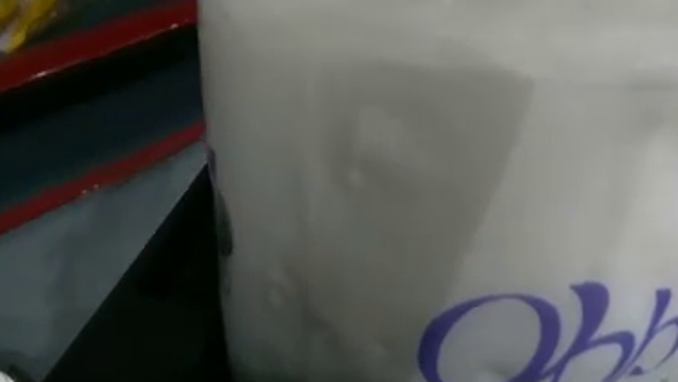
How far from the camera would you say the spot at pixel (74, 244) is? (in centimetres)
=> I'd say 116.9 centimetres.
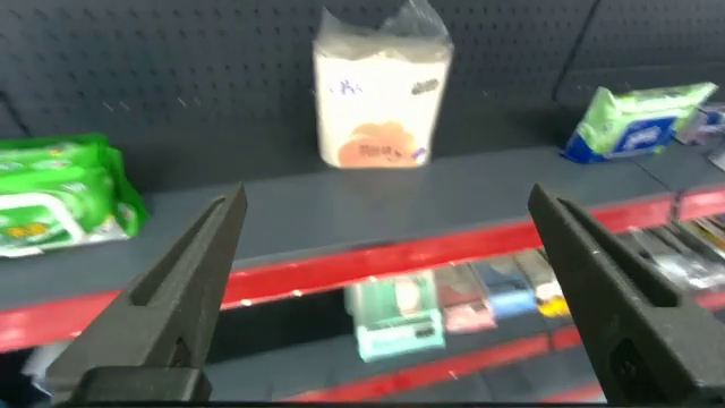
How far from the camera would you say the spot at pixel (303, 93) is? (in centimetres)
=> I'd say 61.1 centimetres.
